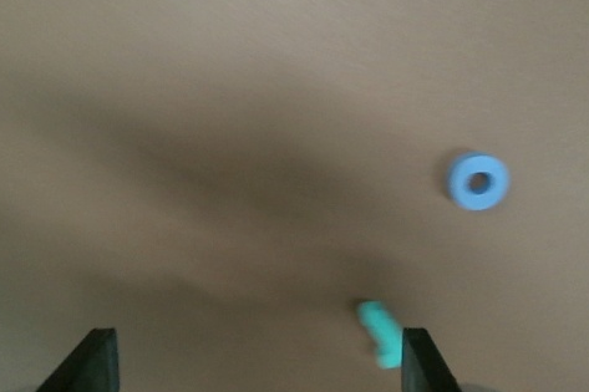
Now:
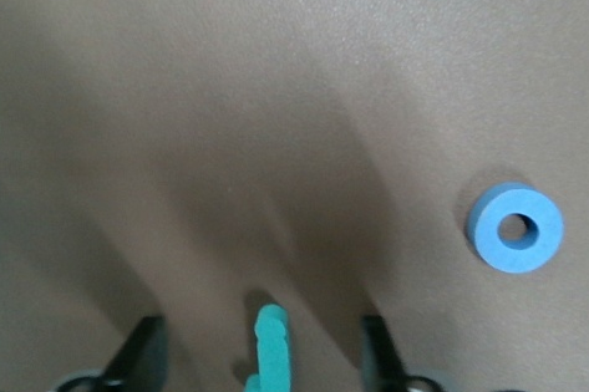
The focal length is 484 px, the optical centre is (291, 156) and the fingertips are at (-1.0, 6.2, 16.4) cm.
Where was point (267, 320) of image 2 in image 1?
[372, 313]
